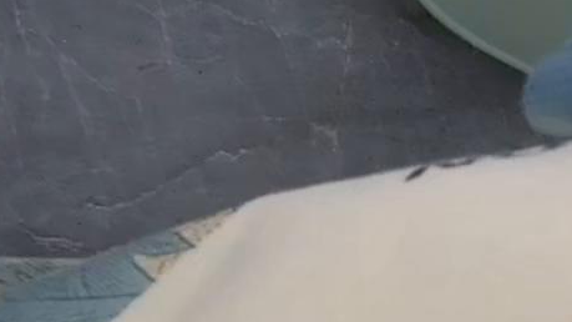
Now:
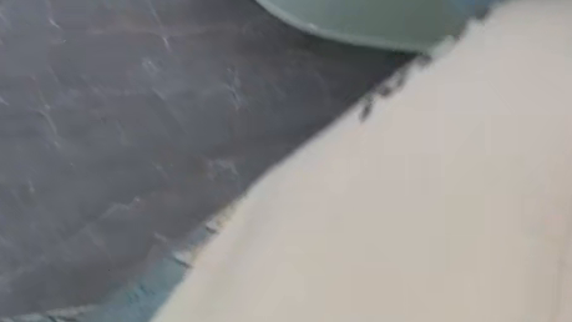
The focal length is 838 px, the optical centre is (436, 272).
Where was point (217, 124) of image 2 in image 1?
[326, 84]
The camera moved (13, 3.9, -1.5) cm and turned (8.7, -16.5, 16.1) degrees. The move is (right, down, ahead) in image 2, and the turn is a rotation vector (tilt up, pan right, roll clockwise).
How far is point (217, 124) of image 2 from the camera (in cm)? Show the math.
Match in image 1: (326, 84)
Lens distortion: small, but non-square pixels can throw off triangulation
Depth: about 34.3 cm
